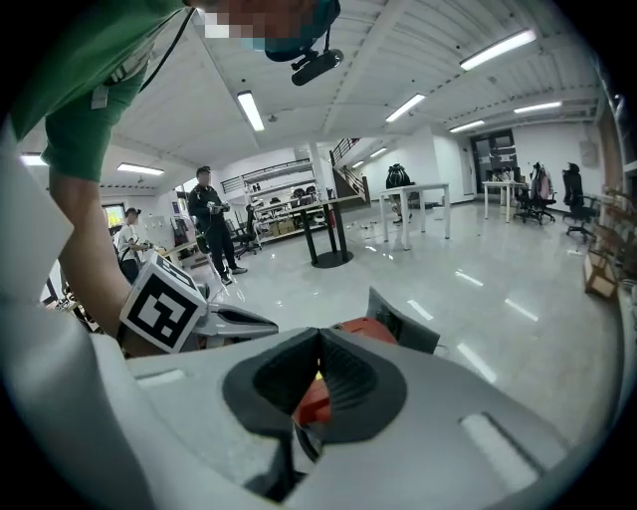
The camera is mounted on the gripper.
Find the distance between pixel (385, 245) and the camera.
Maybe 201.1 centimeters.

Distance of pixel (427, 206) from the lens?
Roughly 430.6 centimeters from the viewpoint.

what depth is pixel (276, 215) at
Its depth is about 383.8 centimeters.

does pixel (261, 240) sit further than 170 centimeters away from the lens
yes

